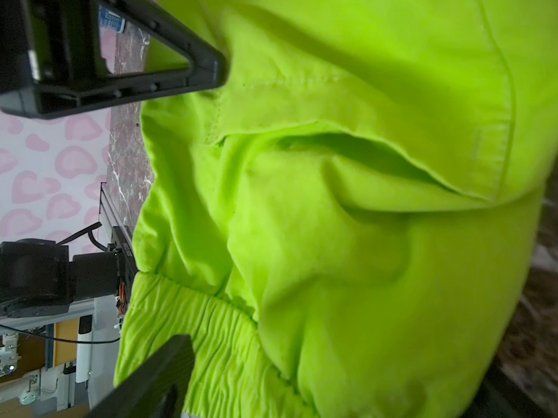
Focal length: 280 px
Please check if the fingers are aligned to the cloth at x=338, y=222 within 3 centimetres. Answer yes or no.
no
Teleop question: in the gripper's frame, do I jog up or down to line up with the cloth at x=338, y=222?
up
